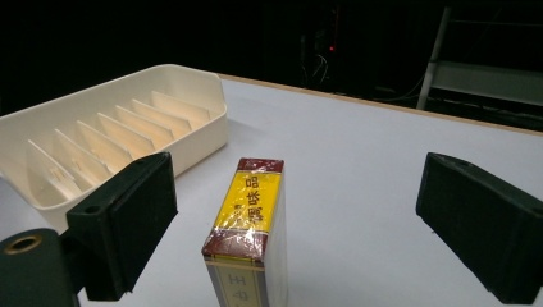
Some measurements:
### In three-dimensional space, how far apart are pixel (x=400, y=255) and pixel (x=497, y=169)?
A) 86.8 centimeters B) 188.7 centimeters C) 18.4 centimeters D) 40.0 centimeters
C) 18.4 centimeters

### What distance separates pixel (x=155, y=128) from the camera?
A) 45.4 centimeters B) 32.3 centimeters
B) 32.3 centimeters

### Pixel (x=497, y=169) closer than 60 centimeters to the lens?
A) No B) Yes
B) Yes

